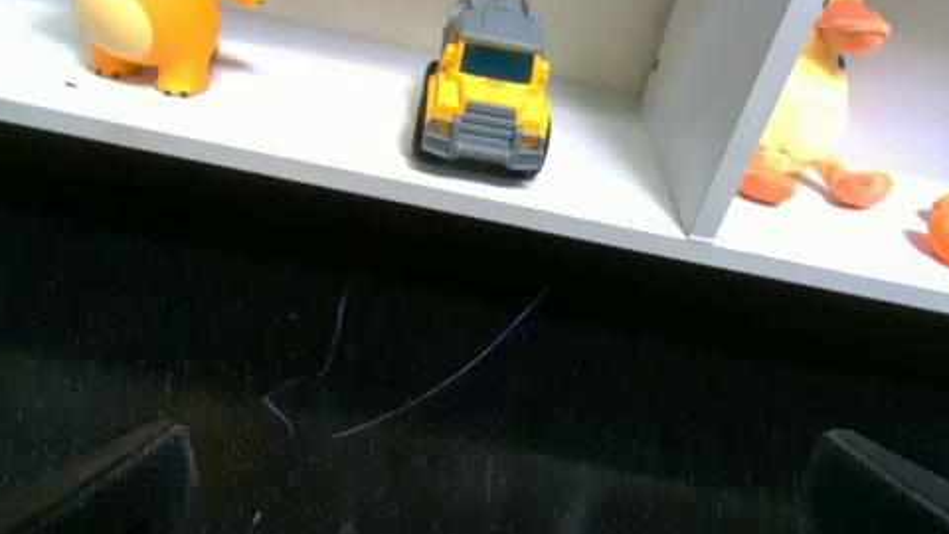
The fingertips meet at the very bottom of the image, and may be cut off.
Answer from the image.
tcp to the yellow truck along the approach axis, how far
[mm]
216
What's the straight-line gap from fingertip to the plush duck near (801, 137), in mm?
338
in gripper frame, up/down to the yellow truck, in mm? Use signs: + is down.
-7
